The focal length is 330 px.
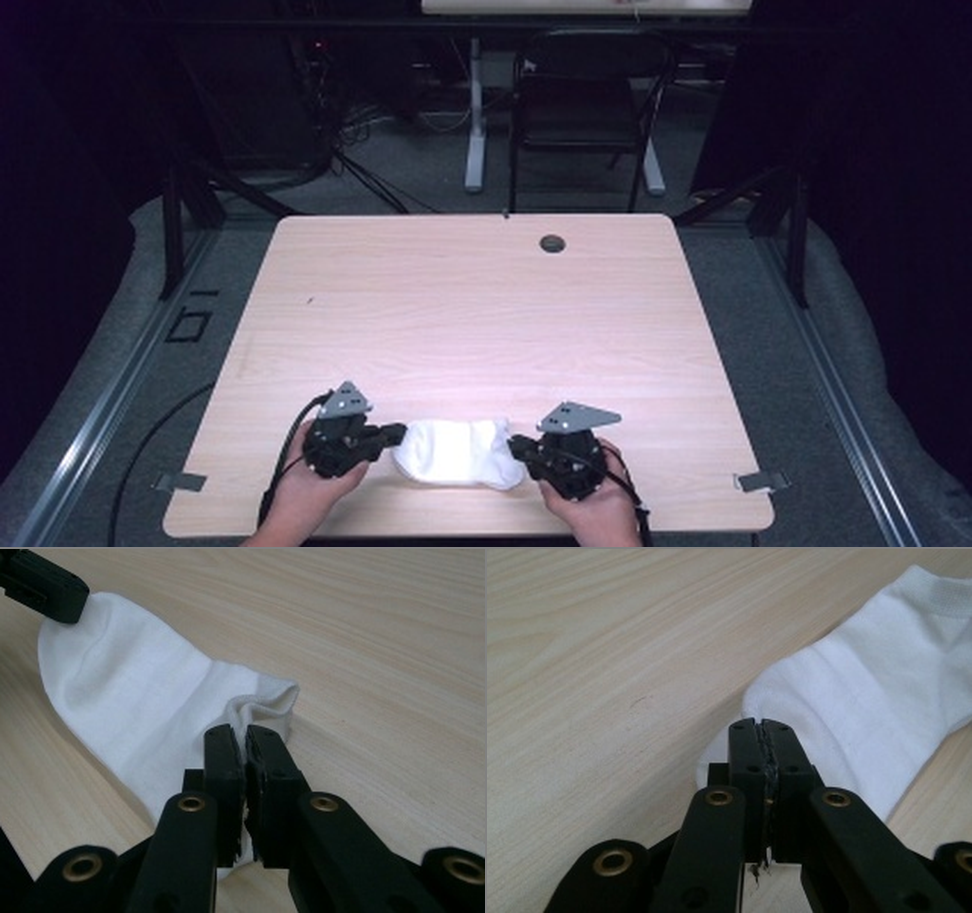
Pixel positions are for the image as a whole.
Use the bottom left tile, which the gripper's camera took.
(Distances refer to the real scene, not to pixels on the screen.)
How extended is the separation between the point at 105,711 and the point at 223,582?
0.470ft

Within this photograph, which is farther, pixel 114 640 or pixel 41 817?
pixel 114 640

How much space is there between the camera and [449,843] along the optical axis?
0.473 ft

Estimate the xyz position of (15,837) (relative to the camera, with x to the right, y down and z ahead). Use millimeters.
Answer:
(-118, 56, 160)

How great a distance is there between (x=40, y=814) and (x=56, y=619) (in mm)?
111

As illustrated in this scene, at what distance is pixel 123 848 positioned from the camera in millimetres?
153

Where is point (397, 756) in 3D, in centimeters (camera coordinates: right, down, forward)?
(7.5, 1.2, 16.7)

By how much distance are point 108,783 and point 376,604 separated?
20.3cm

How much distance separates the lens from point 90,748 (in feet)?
0.586

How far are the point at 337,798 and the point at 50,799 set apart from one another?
16.0 centimetres

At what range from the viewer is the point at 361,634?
8.37 inches

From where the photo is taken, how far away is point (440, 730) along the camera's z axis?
17.2 centimetres

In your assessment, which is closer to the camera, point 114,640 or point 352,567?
point 114,640

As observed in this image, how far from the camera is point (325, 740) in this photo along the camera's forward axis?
175mm

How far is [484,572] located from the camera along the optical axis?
0.230m

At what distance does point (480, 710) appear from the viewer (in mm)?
176

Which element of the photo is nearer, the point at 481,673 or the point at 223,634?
the point at 481,673
